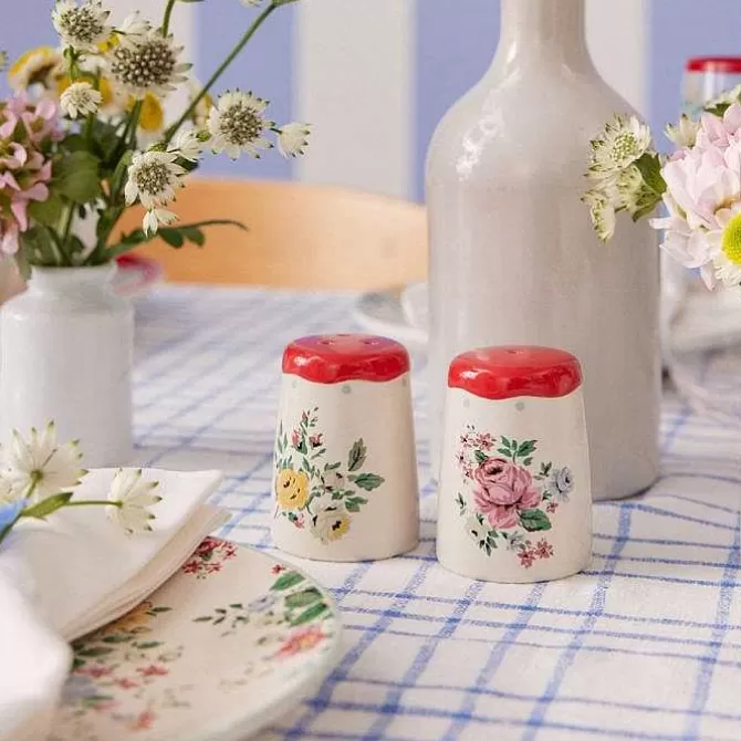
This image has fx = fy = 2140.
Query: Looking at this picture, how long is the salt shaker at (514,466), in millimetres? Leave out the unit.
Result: 78
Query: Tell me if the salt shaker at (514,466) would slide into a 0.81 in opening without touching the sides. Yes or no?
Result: no
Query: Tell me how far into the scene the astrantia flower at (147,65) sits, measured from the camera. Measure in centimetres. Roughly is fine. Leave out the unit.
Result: 79
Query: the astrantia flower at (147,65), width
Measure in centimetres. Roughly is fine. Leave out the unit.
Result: 3
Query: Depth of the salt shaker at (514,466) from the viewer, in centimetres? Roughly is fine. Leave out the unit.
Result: 70
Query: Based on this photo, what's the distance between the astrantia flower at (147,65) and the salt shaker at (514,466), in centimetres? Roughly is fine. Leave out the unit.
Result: 21
